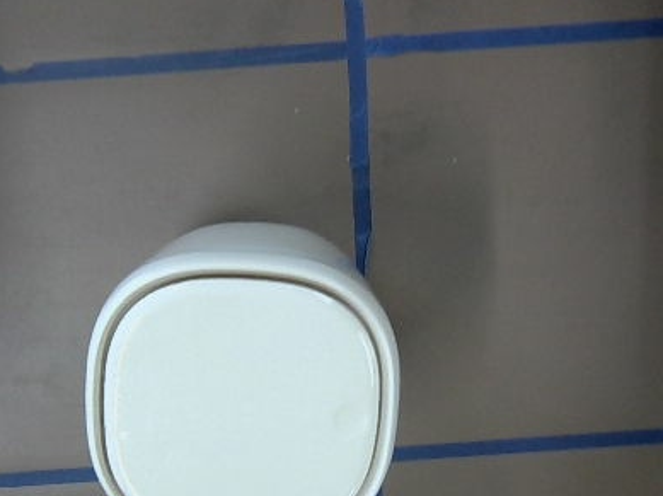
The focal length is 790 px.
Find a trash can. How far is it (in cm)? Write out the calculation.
Location: (244, 418)
Endpoints: (86, 386), (399, 386)
Size in the image = 399 - 86 = 313 px
Real size ~ 12.9 cm
Distance = focal length * real size / size in the image = 790 * 12.9 / 313 = 32.6 cm
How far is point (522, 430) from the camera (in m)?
0.475
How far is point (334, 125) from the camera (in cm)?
42.9
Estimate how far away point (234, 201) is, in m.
0.439
